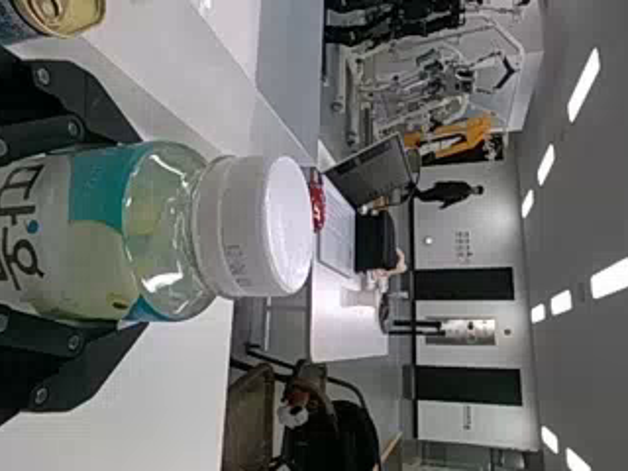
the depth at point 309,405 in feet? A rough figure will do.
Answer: 5
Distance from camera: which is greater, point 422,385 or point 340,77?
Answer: point 422,385
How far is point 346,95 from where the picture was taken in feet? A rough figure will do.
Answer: 14
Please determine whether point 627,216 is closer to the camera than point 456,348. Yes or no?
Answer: yes
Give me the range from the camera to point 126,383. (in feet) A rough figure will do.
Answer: 1
